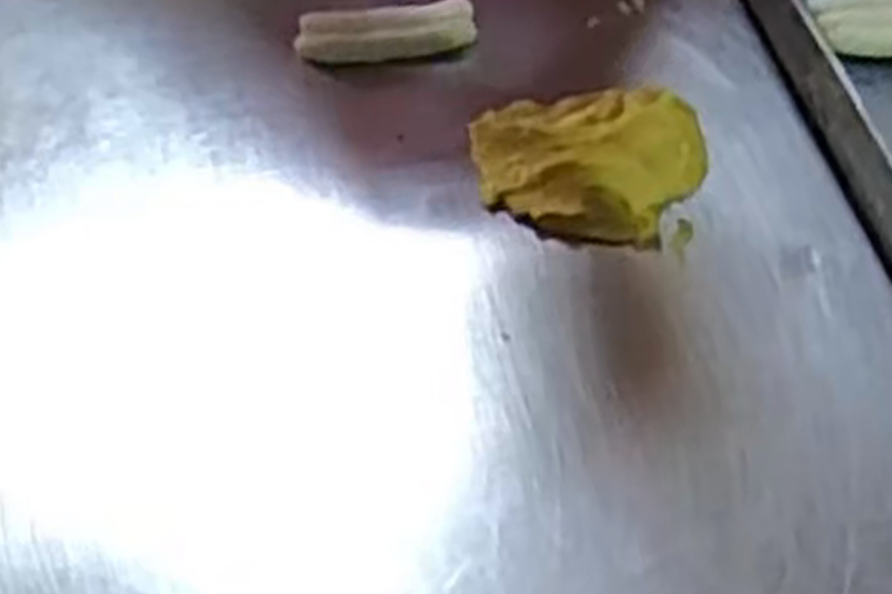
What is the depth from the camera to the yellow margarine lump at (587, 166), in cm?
78.6
